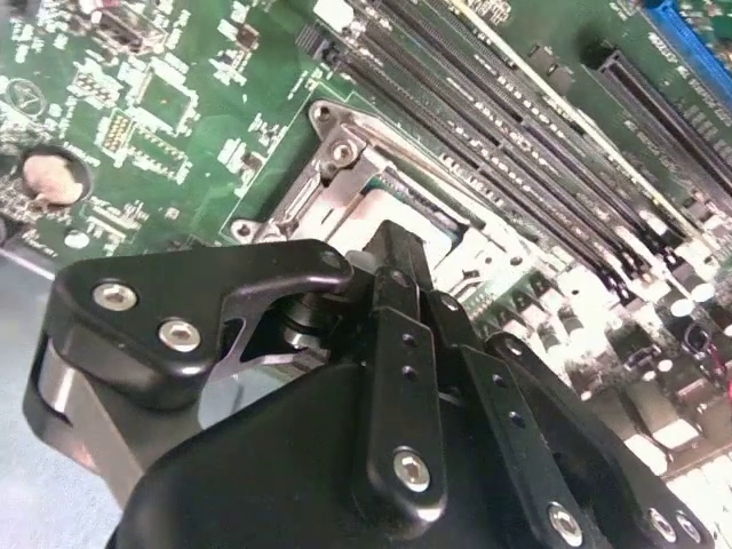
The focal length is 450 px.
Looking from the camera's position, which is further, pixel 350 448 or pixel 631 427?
pixel 631 427

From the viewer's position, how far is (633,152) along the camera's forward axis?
0.160 m

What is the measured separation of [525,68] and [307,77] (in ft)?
0.232

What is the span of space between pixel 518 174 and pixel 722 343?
0.398ft

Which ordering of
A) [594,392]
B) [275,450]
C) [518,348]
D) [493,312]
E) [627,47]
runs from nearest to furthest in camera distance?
[275,450], [518,348], [627,47], [493,312], [594,392]

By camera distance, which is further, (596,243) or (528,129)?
(596,243)

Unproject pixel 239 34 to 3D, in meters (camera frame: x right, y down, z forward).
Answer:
(-0.040, -0.076, 0.143)

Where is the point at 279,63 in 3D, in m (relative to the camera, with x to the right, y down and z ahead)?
(-0.028, -0.068, 0.148)

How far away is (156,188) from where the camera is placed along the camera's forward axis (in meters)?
0.173

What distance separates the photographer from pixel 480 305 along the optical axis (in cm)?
19.9

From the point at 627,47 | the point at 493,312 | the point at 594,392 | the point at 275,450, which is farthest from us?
the point at 594,392

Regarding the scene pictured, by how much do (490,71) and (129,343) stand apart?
5.16 inches

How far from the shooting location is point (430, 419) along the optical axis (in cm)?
7.4

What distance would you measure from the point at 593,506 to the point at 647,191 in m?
0.124

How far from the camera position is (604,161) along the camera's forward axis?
159 millimetres

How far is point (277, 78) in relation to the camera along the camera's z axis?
15.0 cm

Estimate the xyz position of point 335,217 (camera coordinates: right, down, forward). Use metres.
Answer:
(-0.011, -0.020, 0.171)

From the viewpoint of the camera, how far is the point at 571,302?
19.7 centimetres

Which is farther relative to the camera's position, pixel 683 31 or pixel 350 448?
pixel 683 31

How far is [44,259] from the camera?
0.190 m

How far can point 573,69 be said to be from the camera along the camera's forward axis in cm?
14.6

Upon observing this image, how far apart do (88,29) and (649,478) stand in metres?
0.195

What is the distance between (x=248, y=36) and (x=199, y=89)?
0.083ft
